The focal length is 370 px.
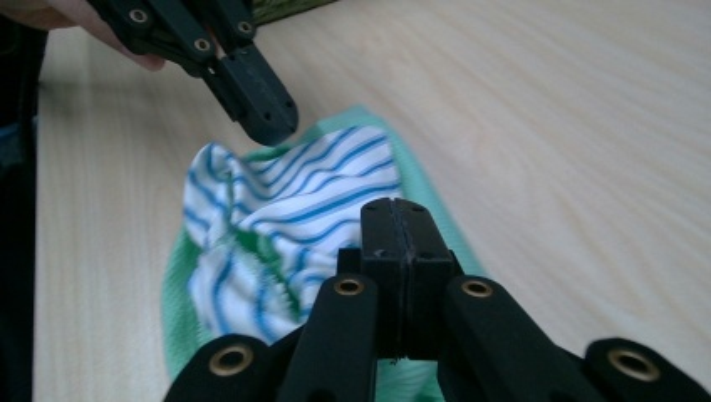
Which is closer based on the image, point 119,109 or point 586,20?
point 119,109

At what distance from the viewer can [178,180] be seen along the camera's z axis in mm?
219

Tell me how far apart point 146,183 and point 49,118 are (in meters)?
0.124

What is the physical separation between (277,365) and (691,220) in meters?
0.213

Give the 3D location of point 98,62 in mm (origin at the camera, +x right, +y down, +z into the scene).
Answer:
(-222, -119, 312)

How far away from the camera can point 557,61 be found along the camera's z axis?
0.849ft

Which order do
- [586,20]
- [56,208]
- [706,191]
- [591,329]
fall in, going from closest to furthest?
[591,329], [706,191], [56,208], [586,20]

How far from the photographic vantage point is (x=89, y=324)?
0.551 ft

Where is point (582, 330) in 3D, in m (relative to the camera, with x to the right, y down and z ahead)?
(0.095, 0.054, 0.150)

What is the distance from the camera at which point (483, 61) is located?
264 millimetres

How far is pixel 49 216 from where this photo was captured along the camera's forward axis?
8.29 inches

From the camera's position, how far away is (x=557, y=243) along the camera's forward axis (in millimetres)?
175

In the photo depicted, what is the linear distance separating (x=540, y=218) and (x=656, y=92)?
0.446 feet

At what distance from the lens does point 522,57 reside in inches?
10.36

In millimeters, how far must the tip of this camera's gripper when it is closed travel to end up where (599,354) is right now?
67

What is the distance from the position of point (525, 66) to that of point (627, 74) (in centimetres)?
6.5

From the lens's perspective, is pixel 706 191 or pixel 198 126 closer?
pixel 706 191

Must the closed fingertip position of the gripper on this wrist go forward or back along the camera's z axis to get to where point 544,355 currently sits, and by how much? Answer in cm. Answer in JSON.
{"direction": "back", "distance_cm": 6.0}

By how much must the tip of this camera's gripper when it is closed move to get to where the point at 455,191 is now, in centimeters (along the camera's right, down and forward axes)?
(4.5, -1.1, 8.4)

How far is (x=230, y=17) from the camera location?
159 millimetres

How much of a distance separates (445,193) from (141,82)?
25.1 cm

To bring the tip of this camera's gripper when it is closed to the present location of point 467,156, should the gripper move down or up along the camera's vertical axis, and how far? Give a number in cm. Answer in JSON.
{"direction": "up", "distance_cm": 3.2}

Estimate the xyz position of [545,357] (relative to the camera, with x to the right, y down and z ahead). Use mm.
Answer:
(27, 22, 52)

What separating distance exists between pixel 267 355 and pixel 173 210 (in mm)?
173

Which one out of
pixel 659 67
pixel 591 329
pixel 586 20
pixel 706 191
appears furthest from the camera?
pixel 586 20

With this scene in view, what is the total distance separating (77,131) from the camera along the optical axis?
0.256 m

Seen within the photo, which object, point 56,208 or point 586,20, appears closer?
point 56,208
